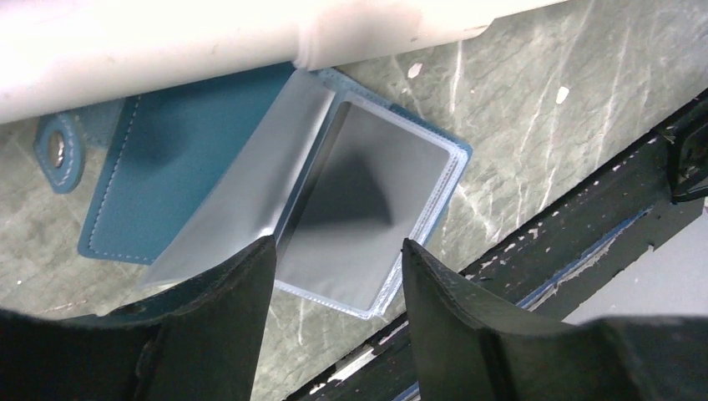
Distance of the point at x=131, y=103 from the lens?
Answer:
Close to 13.1 cm.
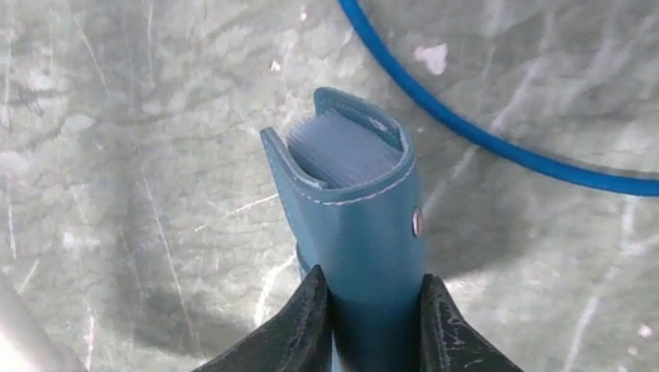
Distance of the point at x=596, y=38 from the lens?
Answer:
Close to 17.8 cm.
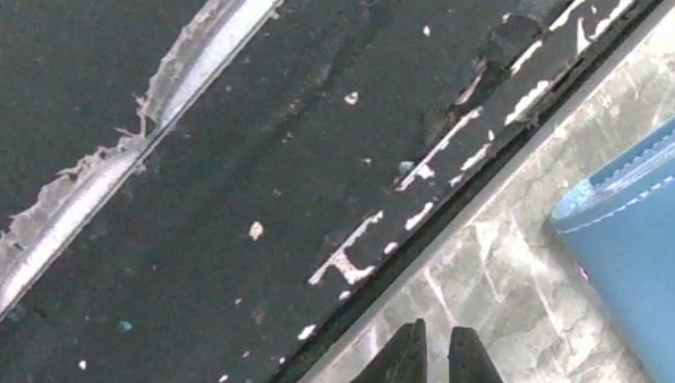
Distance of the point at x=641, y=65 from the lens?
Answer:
Close to 16.7 cm.
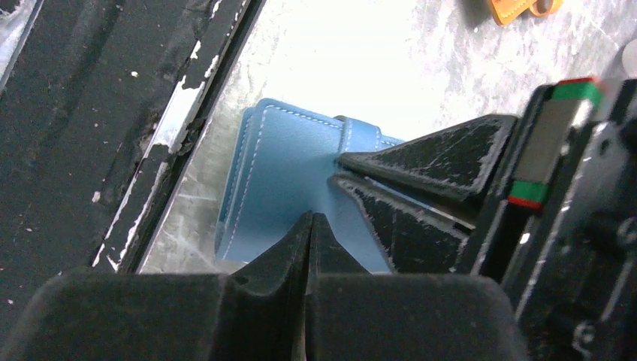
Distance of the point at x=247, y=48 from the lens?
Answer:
Close to 15.1 cm.
